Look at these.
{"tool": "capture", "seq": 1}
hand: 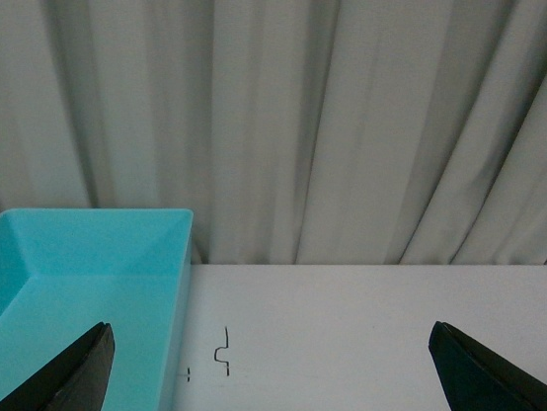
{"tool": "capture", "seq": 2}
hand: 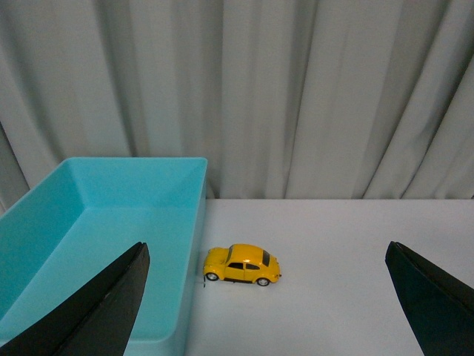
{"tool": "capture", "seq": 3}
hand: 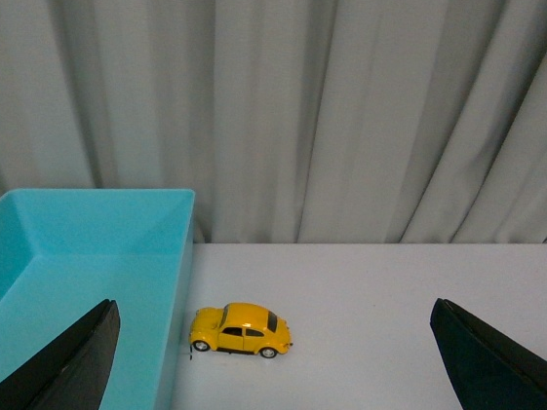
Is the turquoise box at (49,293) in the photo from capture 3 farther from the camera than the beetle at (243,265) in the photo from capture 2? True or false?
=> true
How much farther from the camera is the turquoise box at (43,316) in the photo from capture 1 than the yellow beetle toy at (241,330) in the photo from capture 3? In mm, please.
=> 86 millimetres
